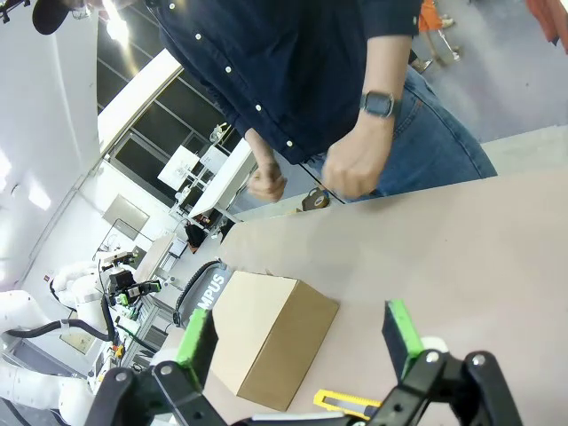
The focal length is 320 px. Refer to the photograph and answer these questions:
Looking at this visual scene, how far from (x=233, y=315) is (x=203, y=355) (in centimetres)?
42.9

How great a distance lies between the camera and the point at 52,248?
488.9cm

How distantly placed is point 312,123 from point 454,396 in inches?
21.91

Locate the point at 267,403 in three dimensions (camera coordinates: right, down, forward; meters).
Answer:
(-0.024, 0.266, 0.412)

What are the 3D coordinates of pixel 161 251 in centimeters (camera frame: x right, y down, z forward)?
(-94.2, 24.3, 232.9)

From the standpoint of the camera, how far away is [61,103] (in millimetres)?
2565

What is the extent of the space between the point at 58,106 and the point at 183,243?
3.415 m

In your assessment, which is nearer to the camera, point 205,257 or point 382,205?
point 382,205

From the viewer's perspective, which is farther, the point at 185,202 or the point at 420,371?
the point at 185,202

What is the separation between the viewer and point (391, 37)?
37.5cm

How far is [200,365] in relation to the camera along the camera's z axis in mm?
111

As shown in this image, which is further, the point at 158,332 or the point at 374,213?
the point at 158,332

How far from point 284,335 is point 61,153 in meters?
4.352

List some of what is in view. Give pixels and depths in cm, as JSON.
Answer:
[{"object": "box", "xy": [265, 341], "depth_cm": 41.7}]

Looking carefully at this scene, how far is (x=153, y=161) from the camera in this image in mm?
5933

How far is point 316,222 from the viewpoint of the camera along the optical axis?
695 millimetres

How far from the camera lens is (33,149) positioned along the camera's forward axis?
258.3 cm

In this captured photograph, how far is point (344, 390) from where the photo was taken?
0.359 meters
